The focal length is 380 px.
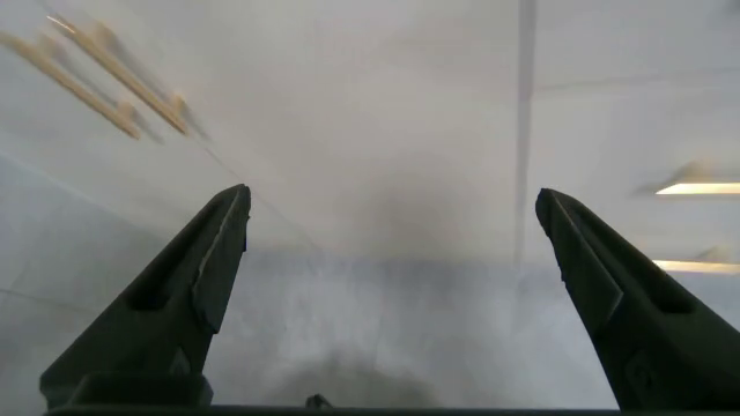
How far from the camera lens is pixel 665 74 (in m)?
0.29

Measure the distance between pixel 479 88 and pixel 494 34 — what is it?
54mm

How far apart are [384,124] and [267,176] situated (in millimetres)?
218

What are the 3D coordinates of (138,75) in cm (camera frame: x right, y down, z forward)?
(-23.6, -13.3, 38.8)

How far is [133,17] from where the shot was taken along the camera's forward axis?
1.058ft

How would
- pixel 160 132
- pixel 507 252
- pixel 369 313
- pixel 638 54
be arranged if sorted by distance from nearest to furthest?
pixel 638 54
pixel 160 132
pixel 507 252
pixel 369 313

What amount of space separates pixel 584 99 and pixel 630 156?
4.07 inches

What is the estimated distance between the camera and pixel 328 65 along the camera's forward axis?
0.33m

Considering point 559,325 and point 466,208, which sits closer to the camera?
point 466,208

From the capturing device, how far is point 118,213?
78.7cm

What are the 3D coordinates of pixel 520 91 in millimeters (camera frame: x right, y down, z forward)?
(132, -97, 325)

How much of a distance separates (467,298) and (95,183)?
741mm

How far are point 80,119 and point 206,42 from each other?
0.27m

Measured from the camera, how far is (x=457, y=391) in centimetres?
72.0

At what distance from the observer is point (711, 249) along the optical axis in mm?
514

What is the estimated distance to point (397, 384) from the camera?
2.499 feet

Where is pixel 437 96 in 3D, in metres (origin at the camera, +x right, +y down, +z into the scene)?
(0.064, -0.099, 0.346)

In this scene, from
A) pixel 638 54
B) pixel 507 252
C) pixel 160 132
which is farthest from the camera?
pixel 507 252

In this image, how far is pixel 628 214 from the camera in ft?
1.54

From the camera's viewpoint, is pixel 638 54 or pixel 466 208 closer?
pixel 638 54

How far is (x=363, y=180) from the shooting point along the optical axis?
505 mm

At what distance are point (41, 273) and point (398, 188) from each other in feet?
2.20

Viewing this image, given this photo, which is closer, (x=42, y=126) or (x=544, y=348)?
(x=42, y=126)
